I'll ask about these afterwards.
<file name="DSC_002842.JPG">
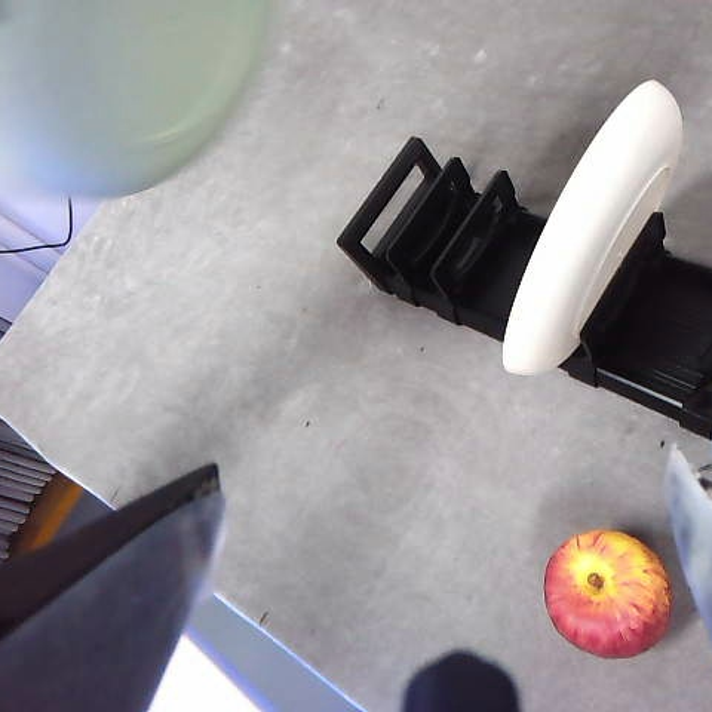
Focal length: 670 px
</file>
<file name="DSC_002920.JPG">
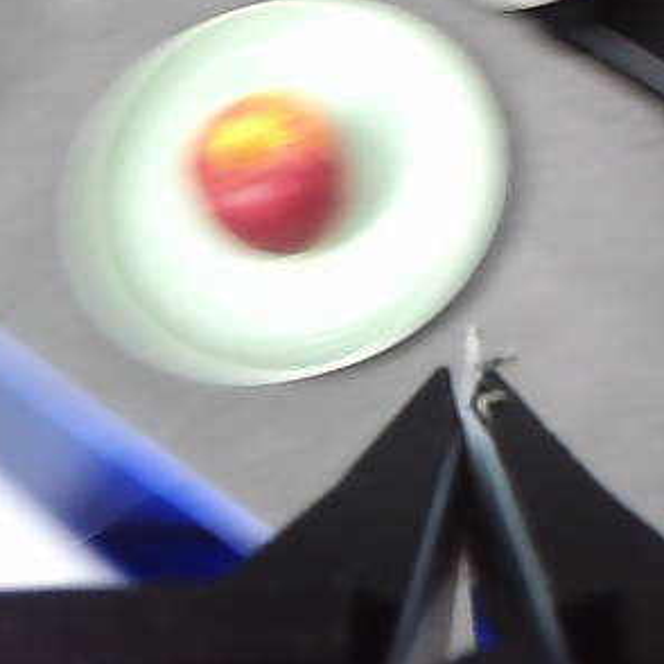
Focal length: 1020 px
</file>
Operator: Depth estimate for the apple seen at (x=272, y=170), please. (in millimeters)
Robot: I'd estimate 443 millimeters.
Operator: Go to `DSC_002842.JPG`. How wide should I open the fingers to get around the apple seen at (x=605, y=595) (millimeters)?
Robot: I'd estimate 71 millimeters.
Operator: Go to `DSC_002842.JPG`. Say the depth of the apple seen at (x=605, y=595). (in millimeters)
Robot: Close to 378 millimeters.
